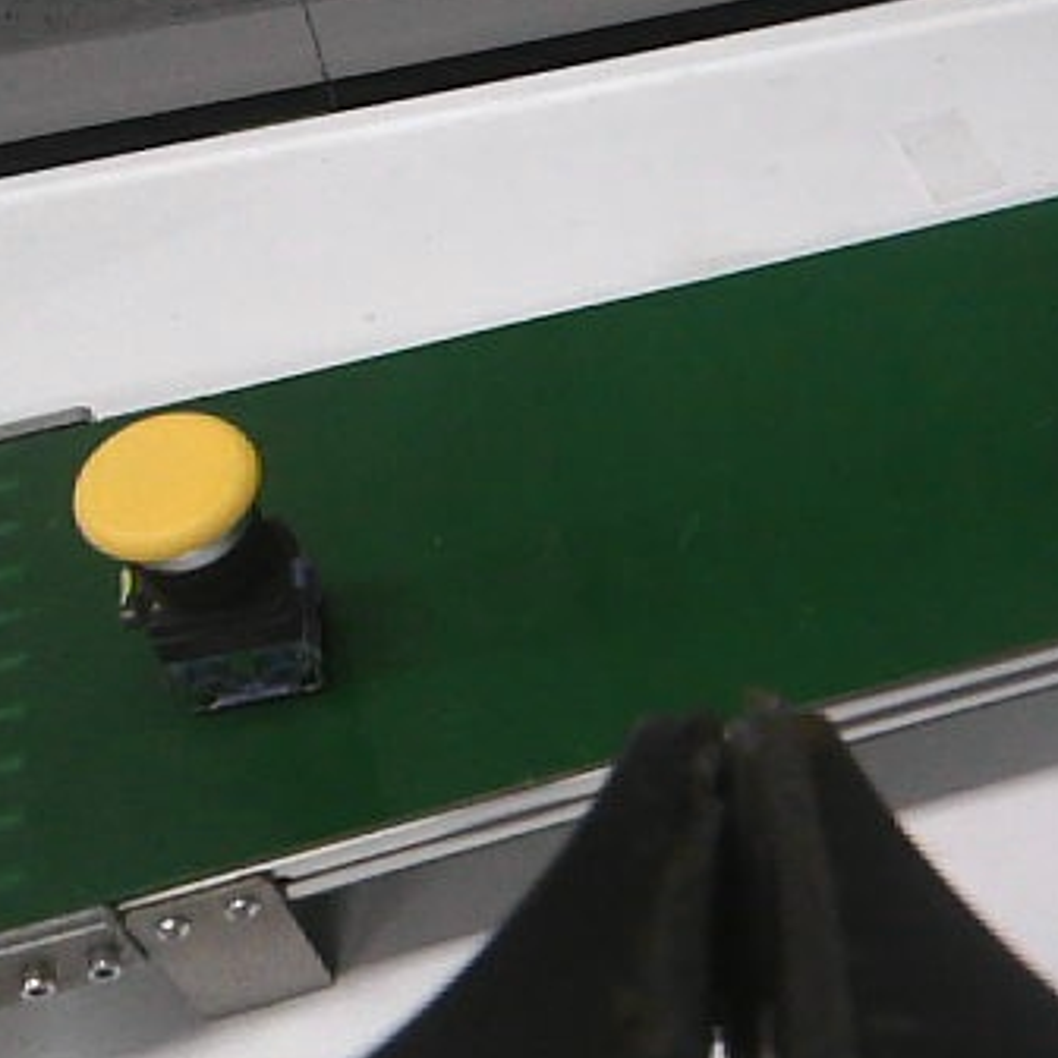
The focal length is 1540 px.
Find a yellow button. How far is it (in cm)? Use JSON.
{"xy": [168, 486], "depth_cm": 33.0}
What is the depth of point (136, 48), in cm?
57.6
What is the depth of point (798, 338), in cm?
44.2
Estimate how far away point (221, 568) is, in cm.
34.0
